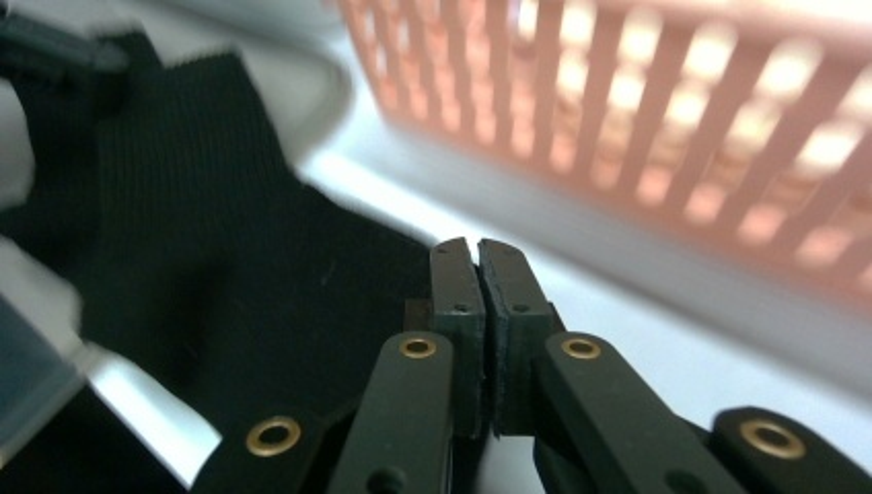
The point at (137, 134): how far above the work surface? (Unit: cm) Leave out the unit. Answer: 2
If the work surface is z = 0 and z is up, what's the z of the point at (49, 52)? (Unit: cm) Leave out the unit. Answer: 5
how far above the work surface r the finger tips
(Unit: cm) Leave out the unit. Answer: 4
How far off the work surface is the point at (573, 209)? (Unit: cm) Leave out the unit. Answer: 0
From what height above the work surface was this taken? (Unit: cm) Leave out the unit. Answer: 14
